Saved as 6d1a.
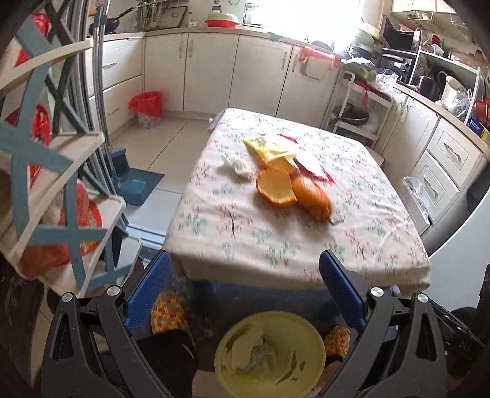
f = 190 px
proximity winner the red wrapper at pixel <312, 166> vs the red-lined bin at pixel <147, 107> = red wrapper
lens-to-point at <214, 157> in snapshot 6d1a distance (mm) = 354
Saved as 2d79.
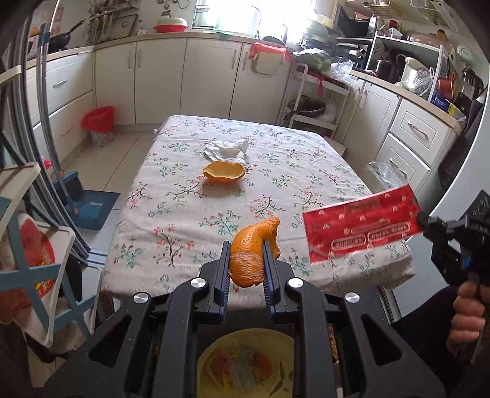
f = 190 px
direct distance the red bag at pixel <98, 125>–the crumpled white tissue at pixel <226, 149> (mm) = 1207
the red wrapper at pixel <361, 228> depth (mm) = 167
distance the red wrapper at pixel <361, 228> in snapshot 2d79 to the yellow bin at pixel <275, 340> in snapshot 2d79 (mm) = 290
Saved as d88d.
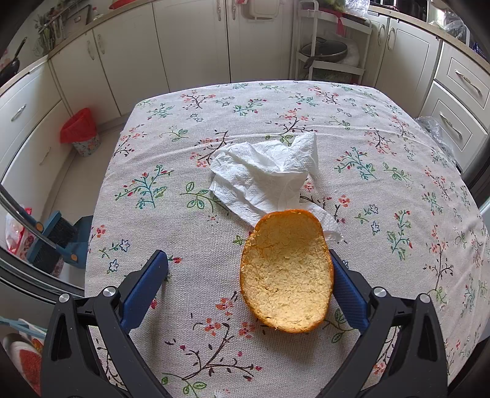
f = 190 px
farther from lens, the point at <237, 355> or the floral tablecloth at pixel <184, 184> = floral tablecloth at pixel <184, 184>
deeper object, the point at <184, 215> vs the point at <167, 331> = point at <184, 215>
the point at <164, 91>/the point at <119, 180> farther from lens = point at <164, 91>
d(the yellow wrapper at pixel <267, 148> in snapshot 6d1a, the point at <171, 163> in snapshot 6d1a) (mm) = 785
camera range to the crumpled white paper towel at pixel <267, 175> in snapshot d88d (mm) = 132
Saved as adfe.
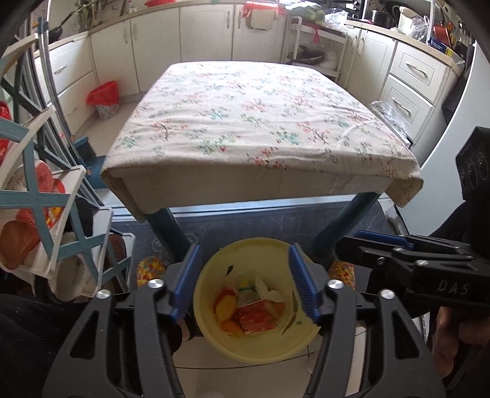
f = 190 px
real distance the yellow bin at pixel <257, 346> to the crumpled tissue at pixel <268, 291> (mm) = 183
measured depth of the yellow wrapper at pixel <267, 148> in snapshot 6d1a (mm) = 374
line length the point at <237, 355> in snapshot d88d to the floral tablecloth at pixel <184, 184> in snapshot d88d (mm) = 131
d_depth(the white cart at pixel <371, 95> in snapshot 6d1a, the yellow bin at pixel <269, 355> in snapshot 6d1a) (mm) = 462
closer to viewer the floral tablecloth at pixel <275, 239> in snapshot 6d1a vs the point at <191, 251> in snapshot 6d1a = point at <191, 251> in snapshot 6d1a
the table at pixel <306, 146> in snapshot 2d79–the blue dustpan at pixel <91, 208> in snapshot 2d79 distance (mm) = 849
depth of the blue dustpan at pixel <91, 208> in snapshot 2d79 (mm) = 608
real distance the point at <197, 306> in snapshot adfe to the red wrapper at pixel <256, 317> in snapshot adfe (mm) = 194
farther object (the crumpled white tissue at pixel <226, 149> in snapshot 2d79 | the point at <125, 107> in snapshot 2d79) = point at <125, 107> in snapshot 2d79
